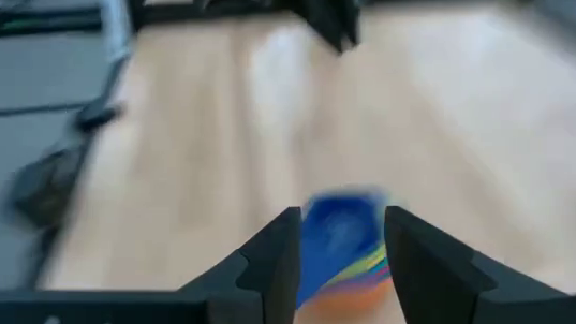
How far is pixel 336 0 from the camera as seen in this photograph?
274 mm

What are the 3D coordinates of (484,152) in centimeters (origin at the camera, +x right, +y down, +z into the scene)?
(21.7, -1.0, 37.1)

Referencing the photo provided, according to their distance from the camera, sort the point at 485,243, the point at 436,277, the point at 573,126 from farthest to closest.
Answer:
the point at 573,126 > the point at 485,243 > the point at 436,277

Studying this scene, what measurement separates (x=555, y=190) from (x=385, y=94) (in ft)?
0.72

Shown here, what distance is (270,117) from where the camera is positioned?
1.427 feet

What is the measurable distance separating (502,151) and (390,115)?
132mm

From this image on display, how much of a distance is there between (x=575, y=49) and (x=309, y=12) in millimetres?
503

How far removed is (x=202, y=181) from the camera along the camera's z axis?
36.5cm

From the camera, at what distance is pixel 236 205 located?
0.34 metres

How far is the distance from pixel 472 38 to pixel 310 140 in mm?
368

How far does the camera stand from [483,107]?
42.7cm

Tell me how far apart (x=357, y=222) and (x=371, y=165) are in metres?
0.14

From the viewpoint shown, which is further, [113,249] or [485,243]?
[113,249]

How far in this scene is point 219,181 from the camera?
1.194 feet

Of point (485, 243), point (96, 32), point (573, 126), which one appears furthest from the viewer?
point (96, 32)

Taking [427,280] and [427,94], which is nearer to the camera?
[427,280]

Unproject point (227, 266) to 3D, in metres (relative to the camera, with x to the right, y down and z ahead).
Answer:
(-0.011, 0.020, 0.068)

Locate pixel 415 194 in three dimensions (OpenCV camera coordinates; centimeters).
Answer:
(12.6, 3.2, 33.6)

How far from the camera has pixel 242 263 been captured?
0.07 metres

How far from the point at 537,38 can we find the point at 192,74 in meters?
0.56

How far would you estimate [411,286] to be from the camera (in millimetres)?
83

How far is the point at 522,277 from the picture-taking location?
6.0cm

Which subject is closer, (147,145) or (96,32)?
(147,145)
